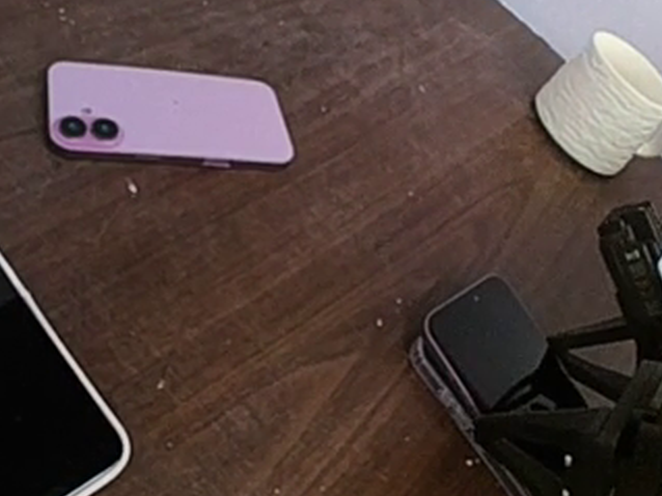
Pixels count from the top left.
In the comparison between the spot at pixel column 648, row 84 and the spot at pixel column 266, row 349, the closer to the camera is the spot at pixel column 266, row 349.
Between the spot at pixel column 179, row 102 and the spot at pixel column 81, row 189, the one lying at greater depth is the spot at pixel column 179, row 102.
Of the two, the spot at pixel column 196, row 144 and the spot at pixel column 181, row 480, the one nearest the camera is the spot at pixel column 181, row 480.
